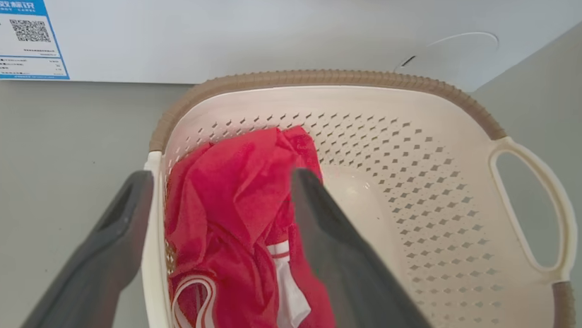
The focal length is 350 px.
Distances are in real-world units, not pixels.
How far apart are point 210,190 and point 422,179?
22.5cm

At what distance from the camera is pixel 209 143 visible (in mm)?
289

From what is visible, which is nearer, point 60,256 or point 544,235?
point 60,256

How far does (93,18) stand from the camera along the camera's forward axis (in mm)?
245

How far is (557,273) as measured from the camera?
29.5cm

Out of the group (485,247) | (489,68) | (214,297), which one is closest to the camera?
(214,297)

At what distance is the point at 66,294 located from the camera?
6.0 centimetres

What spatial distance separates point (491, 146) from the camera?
32.9cm

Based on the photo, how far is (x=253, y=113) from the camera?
28.9 cm

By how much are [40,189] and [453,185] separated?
39.8cm

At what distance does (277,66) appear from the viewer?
365 mm

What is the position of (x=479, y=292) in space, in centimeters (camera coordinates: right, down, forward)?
(16.0, 11.0, 34.5)

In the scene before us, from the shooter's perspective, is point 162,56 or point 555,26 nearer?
point 162,56

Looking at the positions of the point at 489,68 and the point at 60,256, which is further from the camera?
the point at 489,68

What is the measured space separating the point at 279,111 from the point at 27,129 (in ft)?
0.86

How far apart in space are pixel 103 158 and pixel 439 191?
0.34 metres

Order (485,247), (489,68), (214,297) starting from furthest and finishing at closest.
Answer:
1. (489,68)
2. (485,247)
3. (214,297)

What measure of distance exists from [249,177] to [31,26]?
0.21m

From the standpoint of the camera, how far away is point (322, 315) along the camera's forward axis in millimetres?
285

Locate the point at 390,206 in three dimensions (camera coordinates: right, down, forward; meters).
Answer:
(0.108, 0.046, 0.422)

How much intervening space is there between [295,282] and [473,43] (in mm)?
317

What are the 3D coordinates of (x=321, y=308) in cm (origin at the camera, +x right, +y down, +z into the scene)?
(2.1, 10.9, 28.5)

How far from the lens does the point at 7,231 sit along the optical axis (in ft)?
0.94
